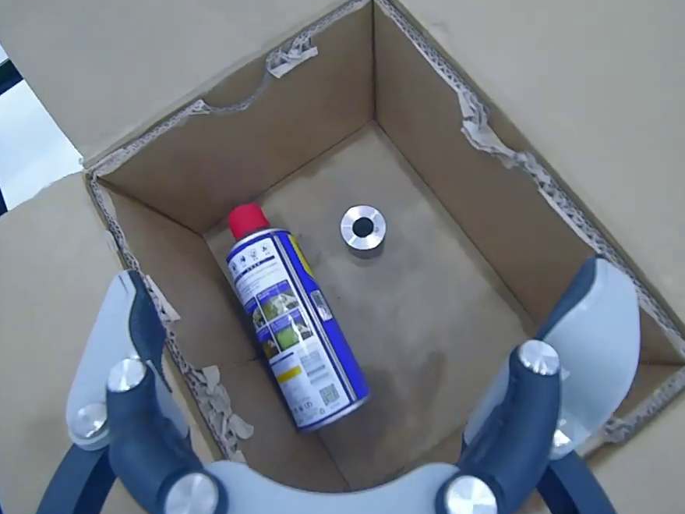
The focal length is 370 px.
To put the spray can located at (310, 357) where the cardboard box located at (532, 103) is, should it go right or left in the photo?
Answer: right
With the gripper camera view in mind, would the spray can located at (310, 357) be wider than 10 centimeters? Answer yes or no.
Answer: no
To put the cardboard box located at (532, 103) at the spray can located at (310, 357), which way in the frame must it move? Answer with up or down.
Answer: down
